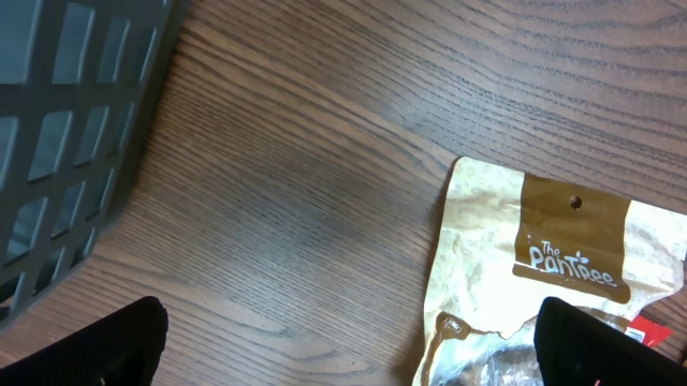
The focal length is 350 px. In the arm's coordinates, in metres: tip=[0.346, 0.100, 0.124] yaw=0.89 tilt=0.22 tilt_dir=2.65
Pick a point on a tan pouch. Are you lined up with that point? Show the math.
Tan pouch: at (544, 237)
Where the gripper would land: (352, 197)
Error right in the picture ≈ 0.115 m
Error up in the picture ≈ -0.018 m
Picture right, in the arm's axes = (cos(yaw), sin(yaw)) = (cos(0.89), sin(0.89)) = (0.629, 0.777)
Picture up, in the arm's axes = (-sin(yaw), cos(yaw)) = (-0.777, 0.629)
Move = error right · picture right + error up · picture up = 0.115 · (0.629, 0.777) + (-0.018) · (-0.777, 0.629) = (0.086, 0.078) m
Goal = tip + move = (0.346, 0.100) + (0.086, 0.078) = (0.432, 0.178) m
Distance to move = √(0.086² + 0.078²) = 0.116 m
Lined up (within 0.02 m)? 0.116 ≥ 0.02, so no
